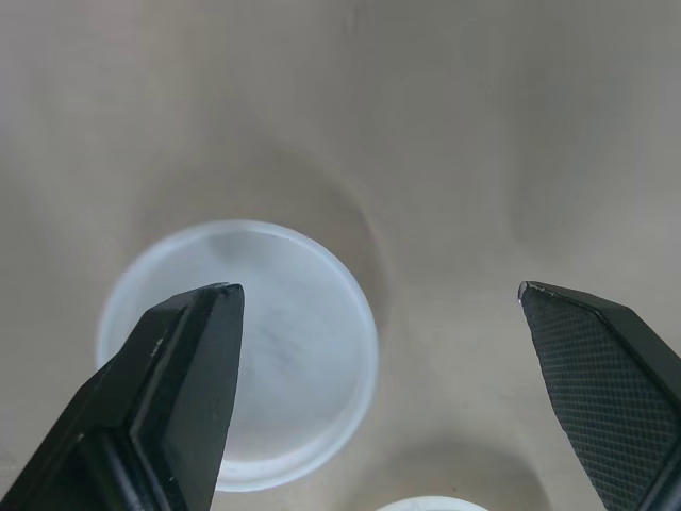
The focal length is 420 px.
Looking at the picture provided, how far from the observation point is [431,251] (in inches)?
4.62

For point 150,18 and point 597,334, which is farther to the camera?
point 150,18

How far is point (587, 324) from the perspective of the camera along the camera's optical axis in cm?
7.5

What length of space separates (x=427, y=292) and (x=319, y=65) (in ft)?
0.23

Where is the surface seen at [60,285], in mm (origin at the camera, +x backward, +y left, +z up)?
(-113, 77, -8)

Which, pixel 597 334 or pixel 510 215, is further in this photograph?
pixel 510 215

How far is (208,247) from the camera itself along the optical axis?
0.368 ft

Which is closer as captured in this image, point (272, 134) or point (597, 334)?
point (597, 334)

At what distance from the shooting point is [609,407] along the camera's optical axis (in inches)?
2.70

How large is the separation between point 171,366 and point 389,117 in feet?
0.28

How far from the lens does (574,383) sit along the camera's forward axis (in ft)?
0.26

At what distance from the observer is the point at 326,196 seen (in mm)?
115

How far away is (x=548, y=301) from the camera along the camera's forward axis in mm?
90

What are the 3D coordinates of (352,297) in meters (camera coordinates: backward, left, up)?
(-0.115, -0.003, -0.011)

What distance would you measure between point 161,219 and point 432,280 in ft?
0.25

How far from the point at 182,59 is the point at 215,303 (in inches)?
3.00

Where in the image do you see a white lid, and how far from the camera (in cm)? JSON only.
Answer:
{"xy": [296, 357], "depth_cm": 11.3}

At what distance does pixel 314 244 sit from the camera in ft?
0.37
